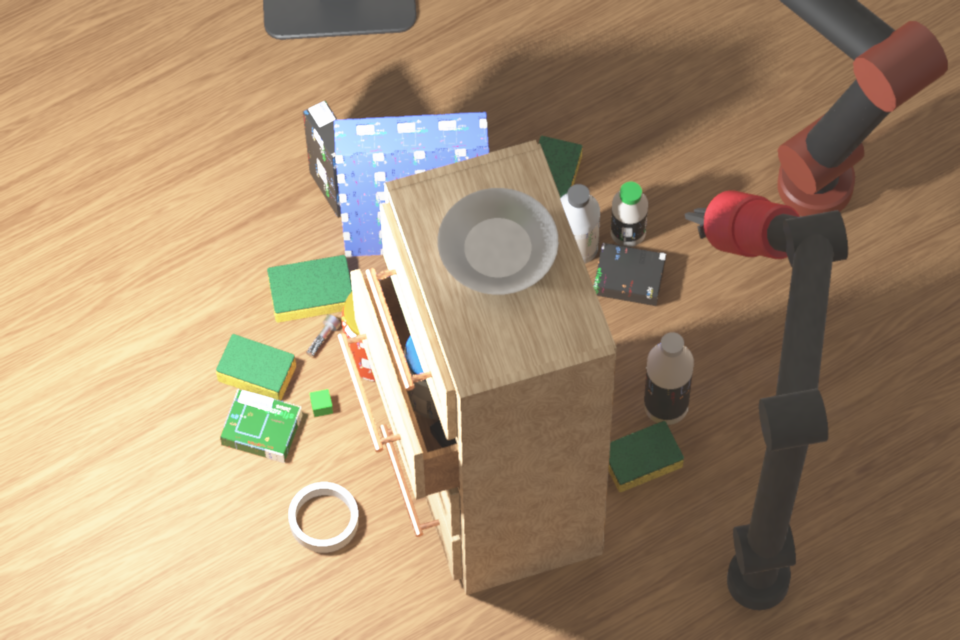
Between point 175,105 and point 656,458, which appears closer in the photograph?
point 656,458

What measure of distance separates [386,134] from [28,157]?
0.604 m

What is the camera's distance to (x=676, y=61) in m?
4.646

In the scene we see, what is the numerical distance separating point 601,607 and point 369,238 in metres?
0.612

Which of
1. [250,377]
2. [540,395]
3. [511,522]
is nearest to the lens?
[540,395]

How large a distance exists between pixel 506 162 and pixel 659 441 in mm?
619

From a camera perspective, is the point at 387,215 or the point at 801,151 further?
the point at 801,151

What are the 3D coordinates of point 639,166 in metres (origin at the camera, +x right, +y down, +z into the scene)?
(0.225, -0.216, 4.569)

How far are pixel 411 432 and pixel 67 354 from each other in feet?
2.405

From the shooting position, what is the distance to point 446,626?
13.978ft

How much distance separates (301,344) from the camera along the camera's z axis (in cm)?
444.8

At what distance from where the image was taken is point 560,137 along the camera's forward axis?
15.063 feet

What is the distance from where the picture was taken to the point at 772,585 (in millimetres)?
4245

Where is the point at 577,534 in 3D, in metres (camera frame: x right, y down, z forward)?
(0.127, 0.279, 4.215)

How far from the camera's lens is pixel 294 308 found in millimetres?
4436

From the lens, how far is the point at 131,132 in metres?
4.601

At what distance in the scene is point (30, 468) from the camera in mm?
4368
